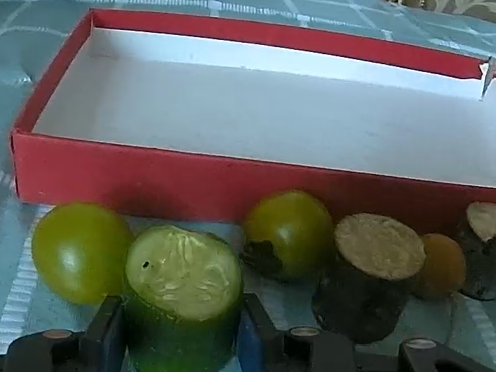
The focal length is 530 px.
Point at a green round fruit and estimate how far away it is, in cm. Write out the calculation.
Location: (80, 241)
Endpoints: (70, 301), (88, 203)
Size in pixels = √((88 - 70)² + (301 - 203)²) = 100 px
Physical size ≈ 3.3 cm
Distance = focal length × physical size / size in pixels = 530 × 3.3 / 100 = 17.5 cm
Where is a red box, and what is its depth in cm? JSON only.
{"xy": [207, 93], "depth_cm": 32.8}
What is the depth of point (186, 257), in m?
0.142
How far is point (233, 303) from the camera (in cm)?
13.5
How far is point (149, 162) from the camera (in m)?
0.205
